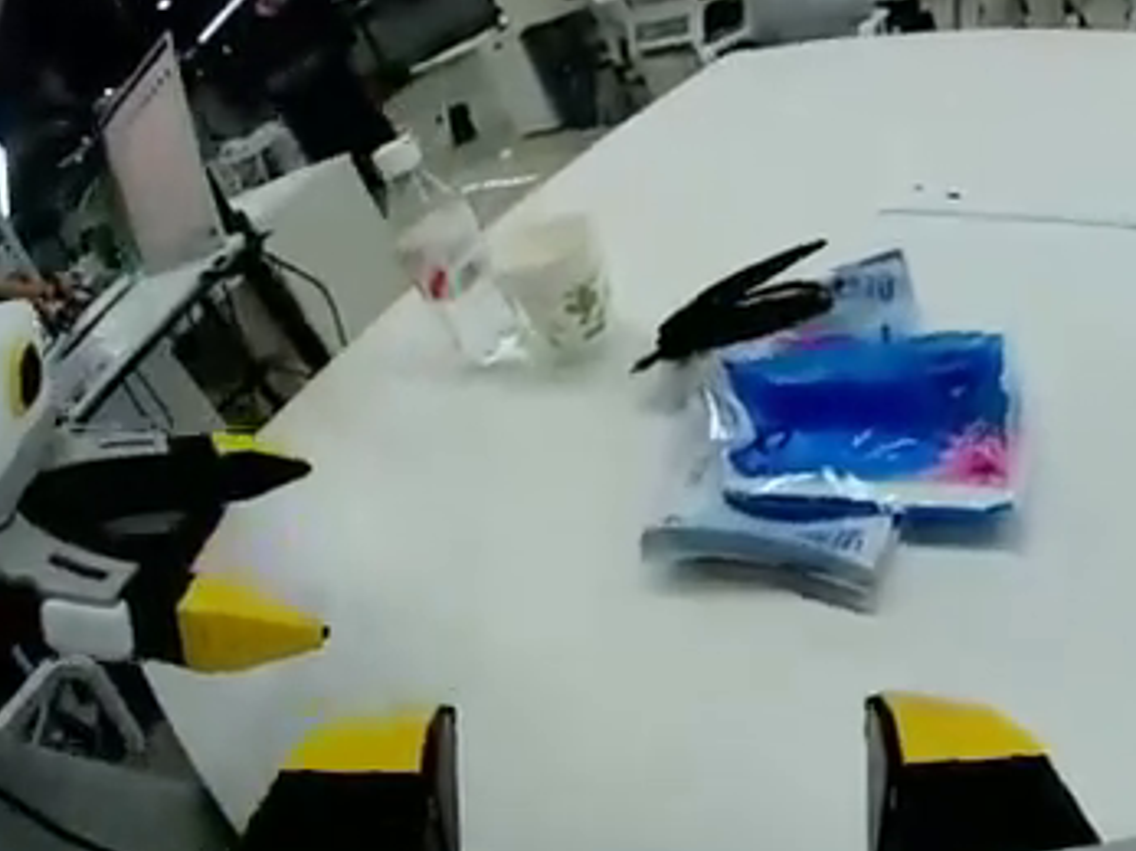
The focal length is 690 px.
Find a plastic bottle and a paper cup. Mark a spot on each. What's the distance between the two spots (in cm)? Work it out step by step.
Plastic bottle: pixel (437, 230), depth ≈ 44.0 cm
Paper cup: pixel (548, 263), depth ≈ 41.7 cm
Difference in the image plane ≈ 8.7 cm
Depth difference = 44.0 − 41.7 = 2.3 cm
Distance = √(difference in the image plane² + depth difference²) = √(8.7² + 2.3²) = 9.0 cm
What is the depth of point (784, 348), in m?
0.325
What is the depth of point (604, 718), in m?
0.256
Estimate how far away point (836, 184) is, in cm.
55.0
